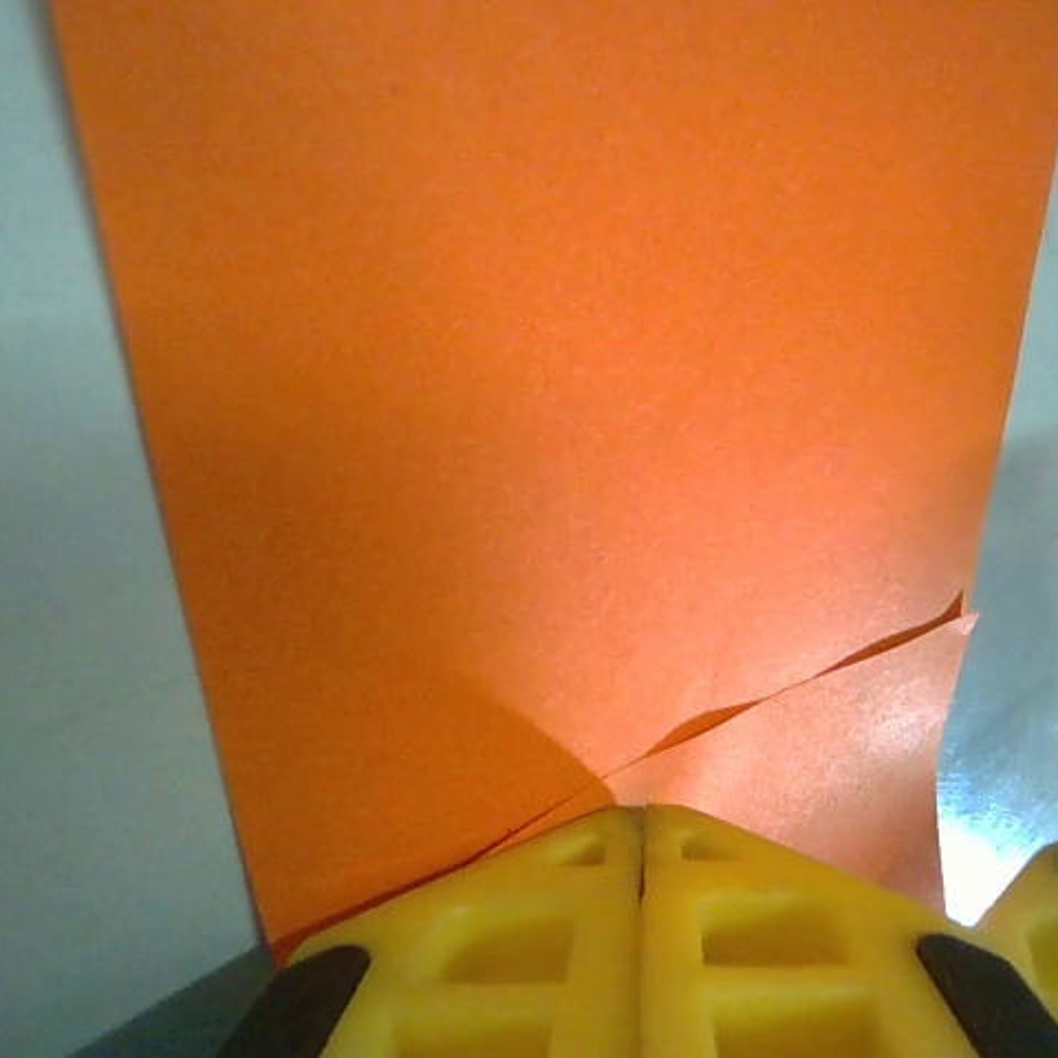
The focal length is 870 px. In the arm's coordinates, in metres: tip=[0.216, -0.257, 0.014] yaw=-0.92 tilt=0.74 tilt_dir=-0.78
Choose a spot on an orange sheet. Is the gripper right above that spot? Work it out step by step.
Orange sheet: at (569, 331)
Where the gripper would land: (634, 844)
Error right in the image: about -0.007 m
Error up in the image: about 0.055 m
Image right, in the arm's axes = (cos(yaw), sin(yaw)) = (cos(-0.92), sin(-0.92)) = (0.606, -0.796)
Image up, in the arm's axes = (-sin(yaw), cos(yaw)) = (0.796, 0.606)
Move = error right * image right + error up * image up = -0.007 * (0.606, -0.796) + 0.055 * (0.796, 0.606) = (0.040, 0.039) m
Target = tip + move = (0.216, -0.257) + (0.040, 0.039) = (0.256, -0.218) m
Length of the move = sqrt(0.040^2 + 0.039^2) = 0.056 m
Lined up (within 0.02 m)? 0.056 >= 0.02, so no
